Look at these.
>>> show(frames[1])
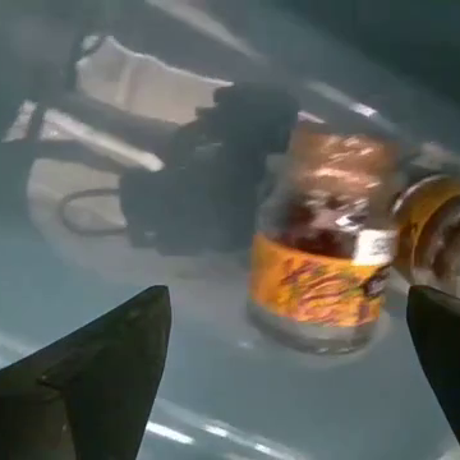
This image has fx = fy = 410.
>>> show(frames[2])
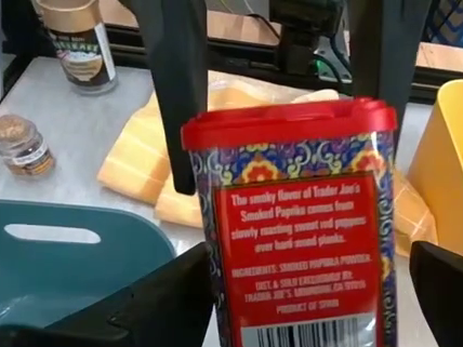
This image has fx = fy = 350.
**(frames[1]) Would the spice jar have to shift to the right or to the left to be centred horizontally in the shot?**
left

